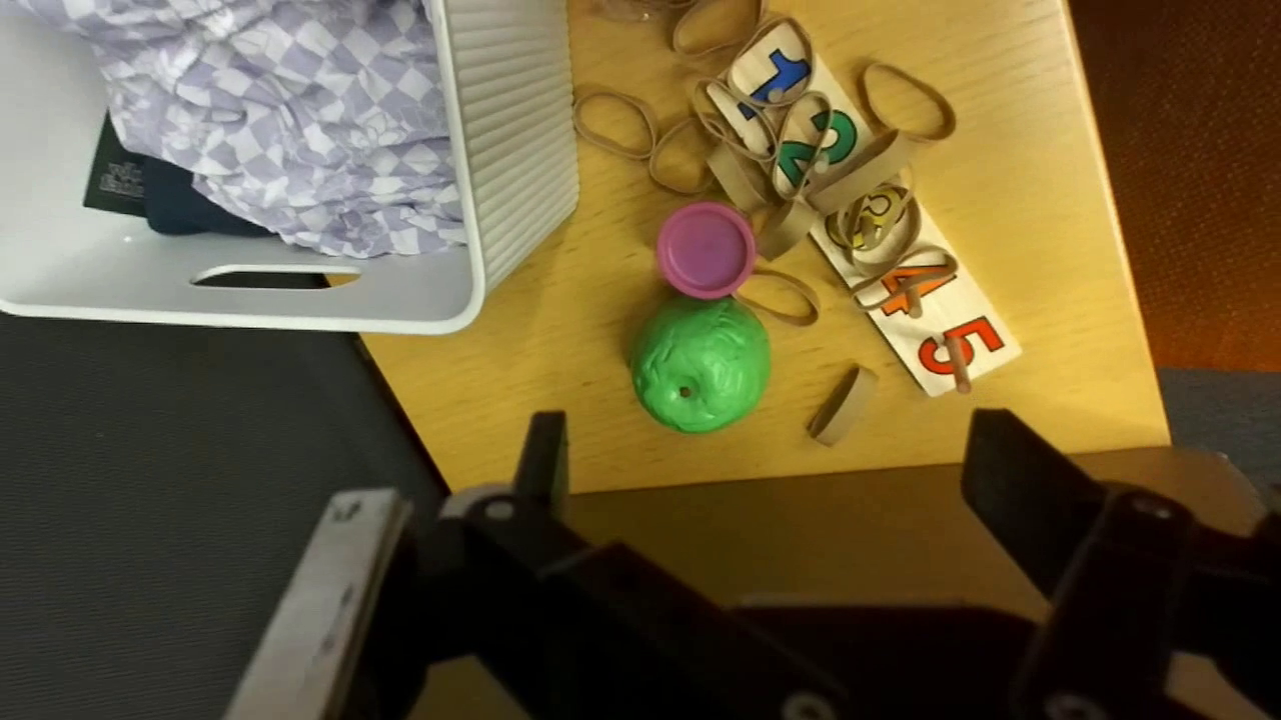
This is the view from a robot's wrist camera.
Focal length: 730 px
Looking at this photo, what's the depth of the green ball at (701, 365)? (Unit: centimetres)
Around 38.8 cm.
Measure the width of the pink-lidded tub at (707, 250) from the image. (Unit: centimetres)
Around 5.0 cm.
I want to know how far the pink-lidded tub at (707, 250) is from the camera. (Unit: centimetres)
Around 37.8 cm.
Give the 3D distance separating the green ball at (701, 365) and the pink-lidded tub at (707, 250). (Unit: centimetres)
Around 6.0 cm.
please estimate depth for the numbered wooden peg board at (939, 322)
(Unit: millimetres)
Around 409 mm.
